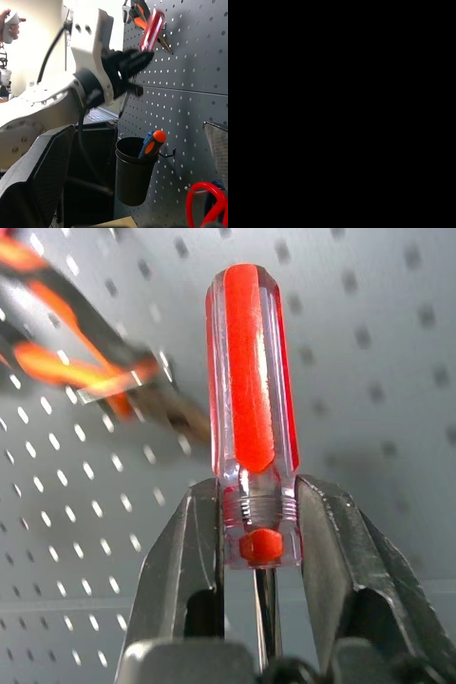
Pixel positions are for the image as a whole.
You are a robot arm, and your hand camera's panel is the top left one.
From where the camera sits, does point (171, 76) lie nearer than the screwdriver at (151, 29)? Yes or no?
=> no
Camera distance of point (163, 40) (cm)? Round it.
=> 37 centimeters
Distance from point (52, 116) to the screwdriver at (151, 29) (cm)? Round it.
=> 19 centimeters
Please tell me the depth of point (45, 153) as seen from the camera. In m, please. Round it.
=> 0.07 meters
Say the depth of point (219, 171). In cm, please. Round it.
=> 9 centimeters
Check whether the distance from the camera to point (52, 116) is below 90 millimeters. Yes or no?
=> no
